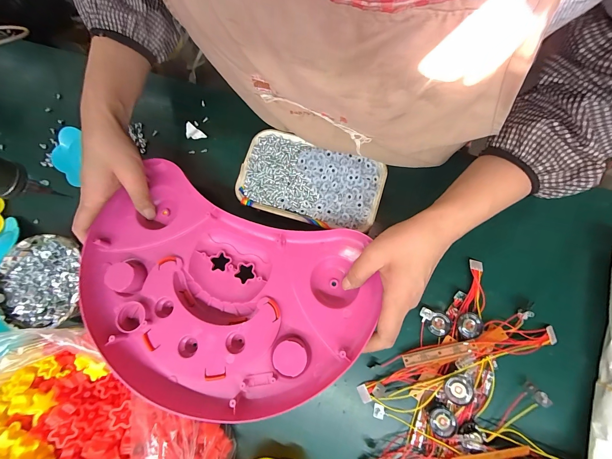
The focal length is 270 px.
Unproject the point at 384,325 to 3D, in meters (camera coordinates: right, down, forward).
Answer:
(0.074, 0.090, 0.249)

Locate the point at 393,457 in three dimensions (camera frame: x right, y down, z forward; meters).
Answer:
(0.094, 0.246, 0.286)

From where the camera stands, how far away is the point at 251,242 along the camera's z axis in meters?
0.316

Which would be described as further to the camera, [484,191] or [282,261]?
[282,261]

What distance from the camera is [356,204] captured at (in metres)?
0.323

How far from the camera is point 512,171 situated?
0.775 ft

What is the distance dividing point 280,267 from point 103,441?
25.3 centimetres

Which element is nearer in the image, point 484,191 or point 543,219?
point 484,191

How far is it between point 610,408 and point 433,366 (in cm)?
16.4

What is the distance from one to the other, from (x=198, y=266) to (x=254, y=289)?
7.3 cm

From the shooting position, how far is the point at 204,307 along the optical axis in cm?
31.0

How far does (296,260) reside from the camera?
30.1cm

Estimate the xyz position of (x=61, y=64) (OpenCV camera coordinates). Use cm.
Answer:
(-48.0, -32.5, 52.1)

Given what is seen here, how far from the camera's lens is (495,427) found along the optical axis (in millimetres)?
286

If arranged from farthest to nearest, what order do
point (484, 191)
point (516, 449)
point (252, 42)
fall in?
point (516, 449) > point (484, 191) > point (252, 42)

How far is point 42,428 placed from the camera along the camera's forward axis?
27.3 centimetres

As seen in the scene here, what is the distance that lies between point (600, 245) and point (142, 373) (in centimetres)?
53.7

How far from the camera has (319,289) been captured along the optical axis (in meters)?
0.308

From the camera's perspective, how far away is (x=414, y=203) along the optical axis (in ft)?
1.197

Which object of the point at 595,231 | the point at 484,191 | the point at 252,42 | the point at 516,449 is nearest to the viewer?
the point at 252,42

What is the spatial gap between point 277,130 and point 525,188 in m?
0.276

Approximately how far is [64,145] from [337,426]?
517mm

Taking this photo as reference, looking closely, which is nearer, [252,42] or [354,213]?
[252,42]
